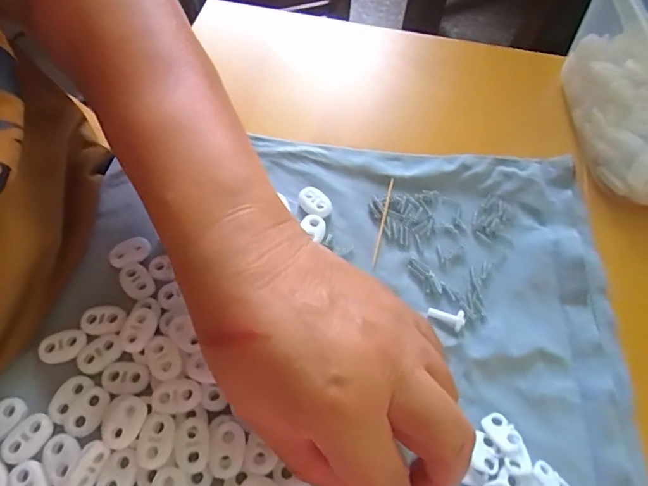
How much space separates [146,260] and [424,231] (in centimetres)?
15.8

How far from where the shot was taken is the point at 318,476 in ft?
0.587

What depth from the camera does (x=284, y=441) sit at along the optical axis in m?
0.176

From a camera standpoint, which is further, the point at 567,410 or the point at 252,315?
the point at 567,410

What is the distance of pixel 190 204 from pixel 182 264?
0.024m

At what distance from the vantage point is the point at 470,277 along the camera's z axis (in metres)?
0.261

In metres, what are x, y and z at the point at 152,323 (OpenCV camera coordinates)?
(-0.085, 0.040, 0.231)

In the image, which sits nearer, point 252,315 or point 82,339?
point 252,315

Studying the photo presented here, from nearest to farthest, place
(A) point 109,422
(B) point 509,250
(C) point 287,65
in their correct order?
1. (A) point 109,422
2. (B) point 509,250
3. (C) point 287,65

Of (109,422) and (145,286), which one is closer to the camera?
(109,422)

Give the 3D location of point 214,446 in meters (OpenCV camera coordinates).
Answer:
(-0.048, 0.089, 0.204)

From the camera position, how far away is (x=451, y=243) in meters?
0.272

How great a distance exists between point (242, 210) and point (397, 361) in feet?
0.267

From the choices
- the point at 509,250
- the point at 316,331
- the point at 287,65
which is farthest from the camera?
the point at 287,65

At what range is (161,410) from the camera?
21.1 centimetres

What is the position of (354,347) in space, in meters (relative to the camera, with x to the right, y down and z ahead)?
(0.011, 0.036, 0.162)

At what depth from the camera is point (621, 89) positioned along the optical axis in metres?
0.299

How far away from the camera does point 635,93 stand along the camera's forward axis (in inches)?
11.59

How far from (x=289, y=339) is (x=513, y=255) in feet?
0.542

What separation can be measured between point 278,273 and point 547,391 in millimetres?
153

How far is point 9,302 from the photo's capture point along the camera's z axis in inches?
8.30

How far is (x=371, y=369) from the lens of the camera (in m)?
0.160

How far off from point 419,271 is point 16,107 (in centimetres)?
21.0
